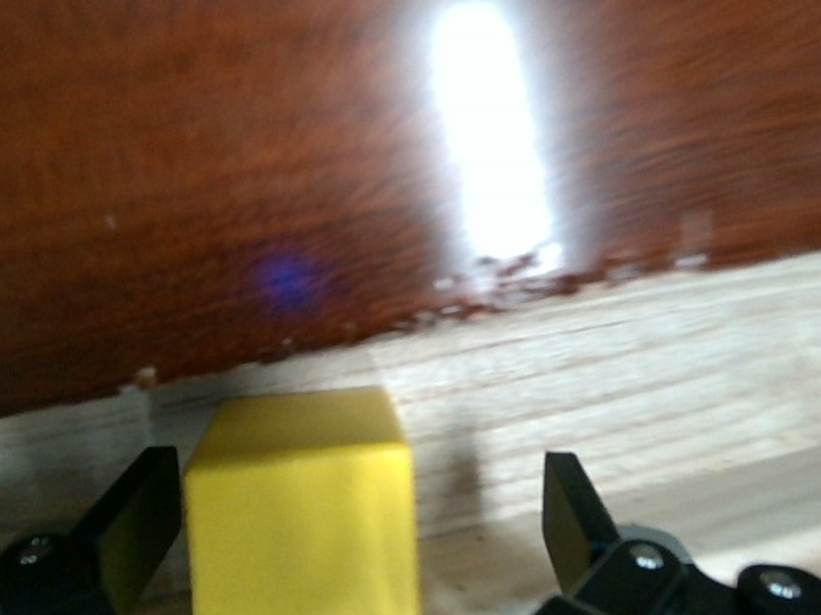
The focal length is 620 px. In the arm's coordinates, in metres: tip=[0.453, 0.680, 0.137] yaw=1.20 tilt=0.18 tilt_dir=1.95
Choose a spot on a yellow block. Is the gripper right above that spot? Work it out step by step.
Yellow block: pixel (299, 494)
Where the gripper would land: (367, 466)
Offset right in the image: about -0.016 m
Offset up in the image: about 0.006 m, after correcting for the viewing angle (in raw pixels, the point is below the landing spot)
Image right, in the arm's axes = (cos(yaw), sin(yaw)) = (cos(1.20), sin(1.20)) = (0.362, 0.932)
Image up, in the arm's axes = (-sin(yaw), cos(yaw)) = (-0.932, 0.362)
Move = offset right * image right + offset up * image up = -0.016 * (0.362, 0.932) + 0.006 * (-0.932, 0.362) = (-0.011, -0.013) m
Goal = tip + move = (0.453, 0.680) + (-0.011, -0.013) = (0.442, 0.667) m
Distance to move = sqrt((-0.011)^2 + (-0.013)^2) = 0.017 m
Lined up (within 0.02 m)? 0.017 < 0.02, so yes
